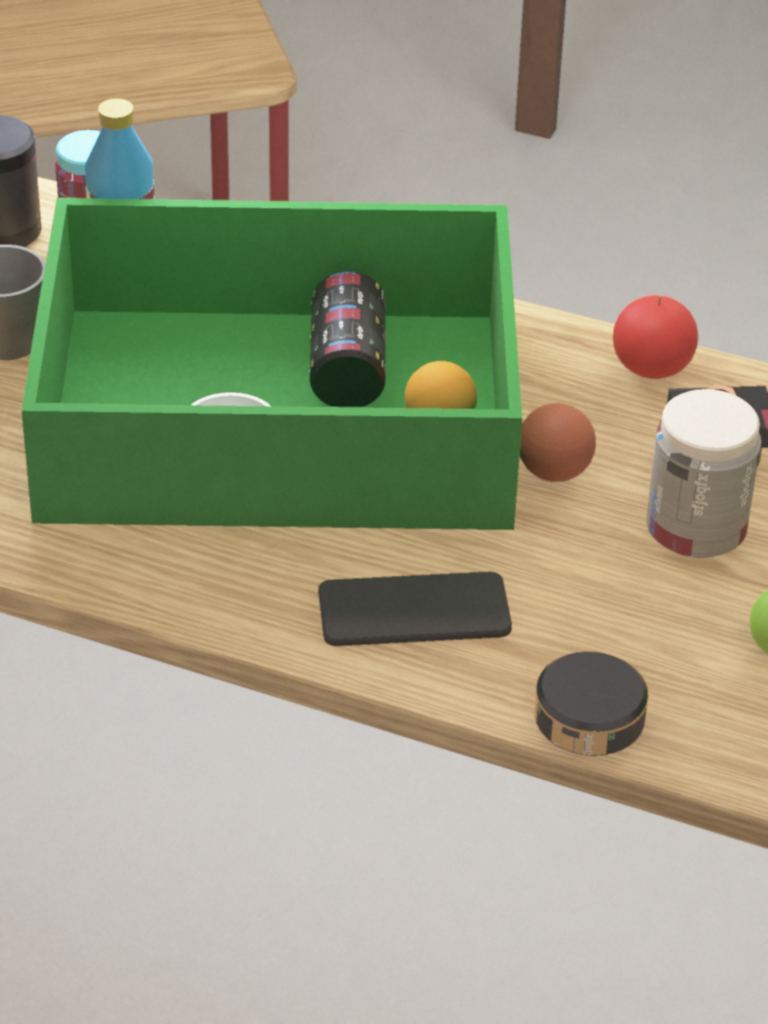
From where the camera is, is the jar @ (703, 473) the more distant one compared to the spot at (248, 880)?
no
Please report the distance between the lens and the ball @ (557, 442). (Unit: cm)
212 centimetres or so.
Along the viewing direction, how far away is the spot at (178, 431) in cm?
It's about 205 centimetres away.
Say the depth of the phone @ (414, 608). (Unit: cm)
That's 204 centimetres.
